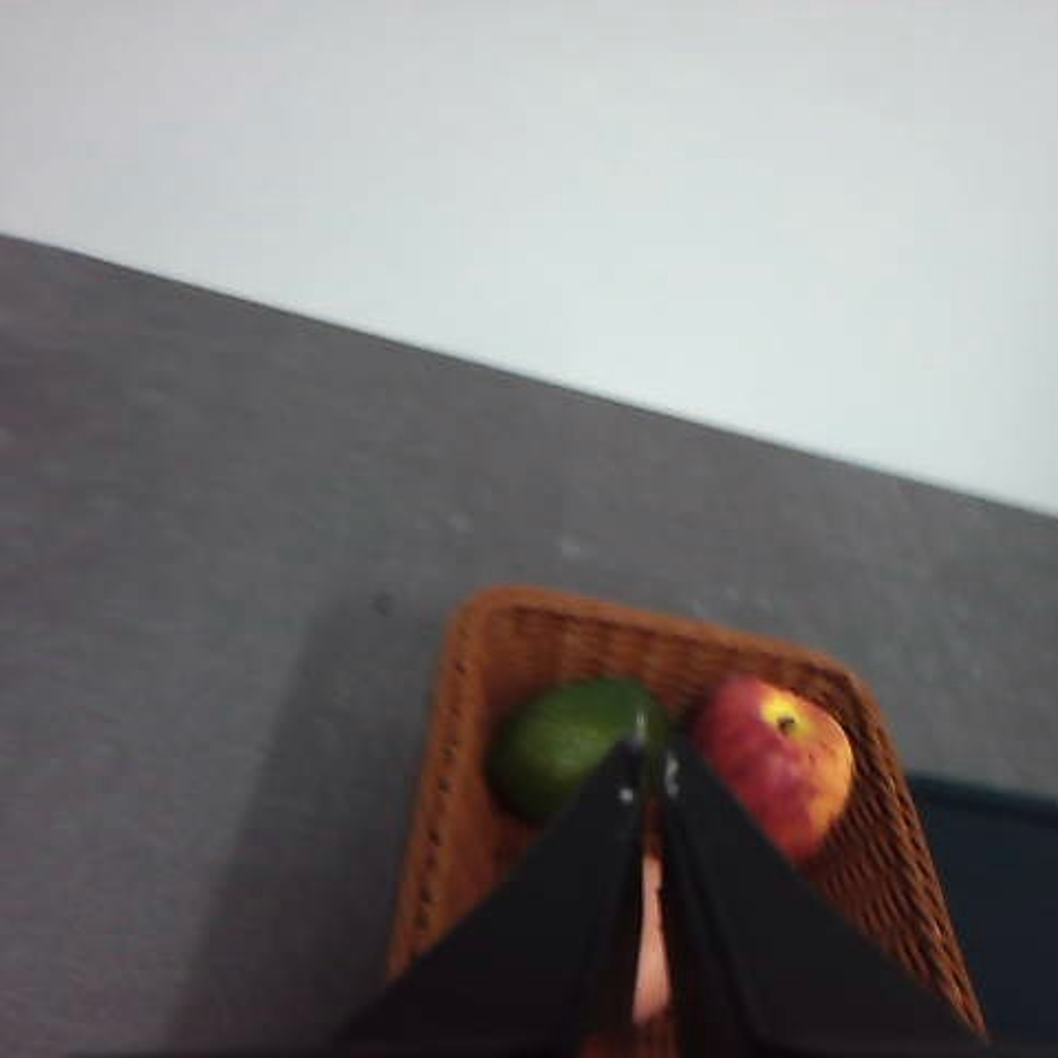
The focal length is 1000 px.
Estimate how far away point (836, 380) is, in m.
0.76
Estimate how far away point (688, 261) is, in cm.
70.0
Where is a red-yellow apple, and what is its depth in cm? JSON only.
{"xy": [776, 757], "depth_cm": 38.7}
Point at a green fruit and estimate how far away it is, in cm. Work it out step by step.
Location: (569, 743)
Endpoints: (491, 792), (641, 683)
Span in the image = √((641 - 491)² + (792 - 683)²) = 185 px
Physical span ≈ 7.3 cm
Depth = focal length × physical span / span in the image = 1000 × 7.3 / 185 = 39.5 cm
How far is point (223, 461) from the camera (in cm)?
55.3
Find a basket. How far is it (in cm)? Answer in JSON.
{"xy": [481, 752], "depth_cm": 39.2}
